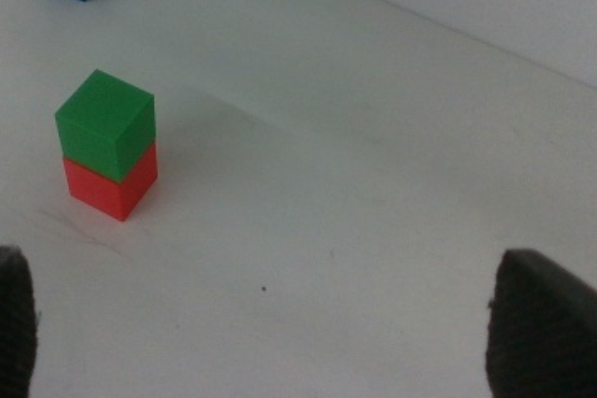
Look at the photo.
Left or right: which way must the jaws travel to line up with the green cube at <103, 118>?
left
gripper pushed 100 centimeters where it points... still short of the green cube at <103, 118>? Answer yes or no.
no
